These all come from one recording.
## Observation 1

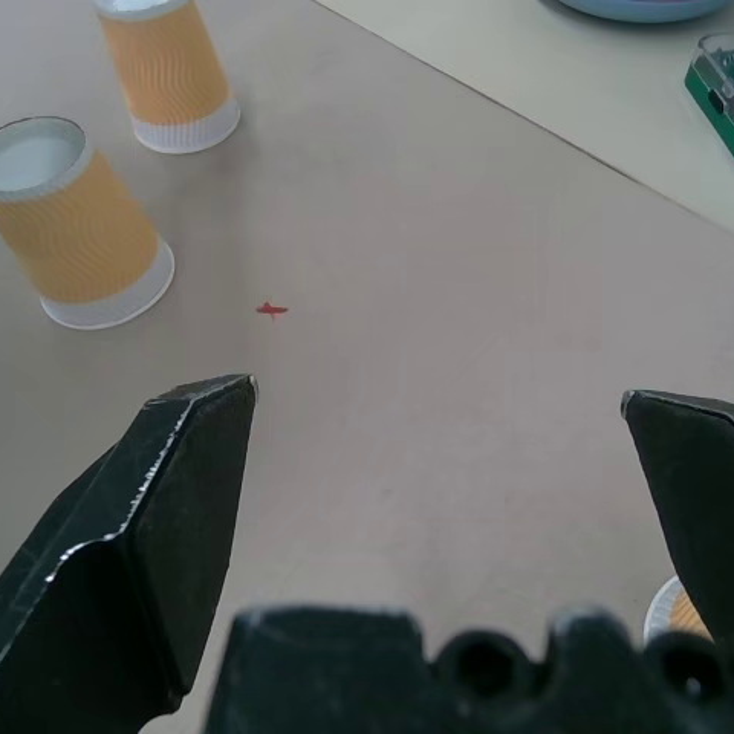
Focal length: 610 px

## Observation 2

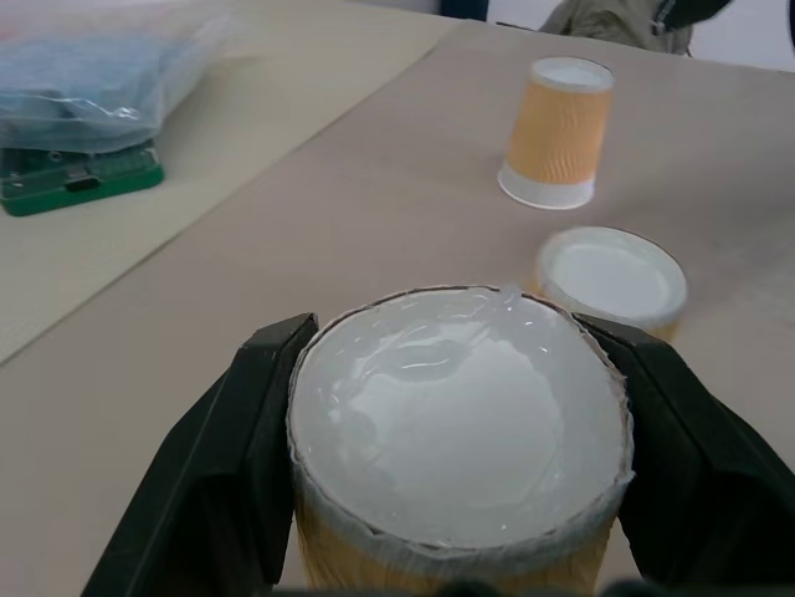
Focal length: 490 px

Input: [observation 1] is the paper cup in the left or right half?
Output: Left
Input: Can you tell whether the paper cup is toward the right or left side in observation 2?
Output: Right
